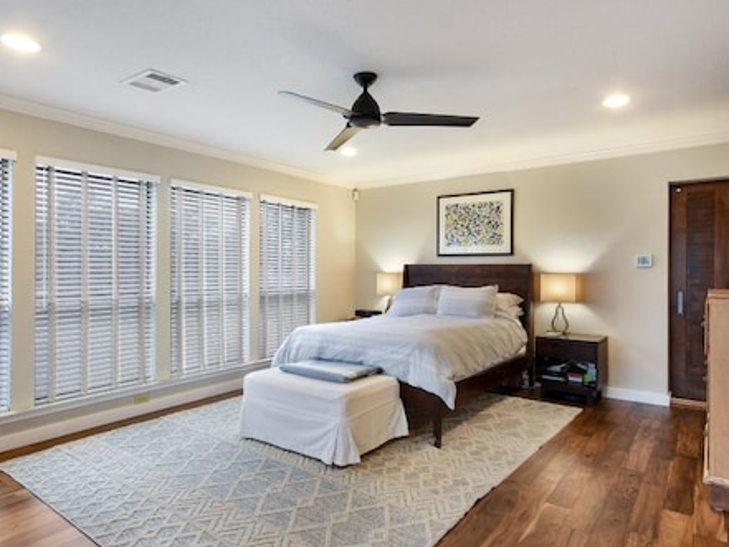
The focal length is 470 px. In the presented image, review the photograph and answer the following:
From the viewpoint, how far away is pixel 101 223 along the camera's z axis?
400 centimetres

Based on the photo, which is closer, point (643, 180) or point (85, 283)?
point (85, 283)

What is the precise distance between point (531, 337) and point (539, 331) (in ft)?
0.58

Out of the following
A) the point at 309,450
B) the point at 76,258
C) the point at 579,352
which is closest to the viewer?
the point at 309,450

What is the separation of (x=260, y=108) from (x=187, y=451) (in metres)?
2.64

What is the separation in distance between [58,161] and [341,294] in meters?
3.71

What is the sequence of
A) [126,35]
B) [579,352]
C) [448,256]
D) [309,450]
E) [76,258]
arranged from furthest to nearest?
[448,256]
[579,352]
[76,258]
[309,450]
[126,35]

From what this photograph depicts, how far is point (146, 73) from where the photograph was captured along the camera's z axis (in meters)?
3.05

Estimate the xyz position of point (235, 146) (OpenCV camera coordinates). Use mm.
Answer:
(-1332, -1311, 4828)

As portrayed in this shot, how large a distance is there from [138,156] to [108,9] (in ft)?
7.03

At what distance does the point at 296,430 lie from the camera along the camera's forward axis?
128 inches

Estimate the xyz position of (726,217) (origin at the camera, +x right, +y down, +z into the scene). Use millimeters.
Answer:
(3265, -507, 4283)

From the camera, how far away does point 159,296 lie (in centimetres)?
438

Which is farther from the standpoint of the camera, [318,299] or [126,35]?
[318,299]

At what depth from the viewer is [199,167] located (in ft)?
15.6

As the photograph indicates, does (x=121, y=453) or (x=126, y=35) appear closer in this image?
(x=126, y=35)

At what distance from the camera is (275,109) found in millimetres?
3744

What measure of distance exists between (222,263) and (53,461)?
2348 millimetres

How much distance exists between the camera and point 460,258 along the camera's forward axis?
18.9ft

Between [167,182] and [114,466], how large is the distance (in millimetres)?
2568

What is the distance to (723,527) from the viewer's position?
7.78ft

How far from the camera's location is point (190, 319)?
468 cm

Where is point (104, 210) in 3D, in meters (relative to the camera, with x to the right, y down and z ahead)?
(-2.24, -0.54, 4.02)
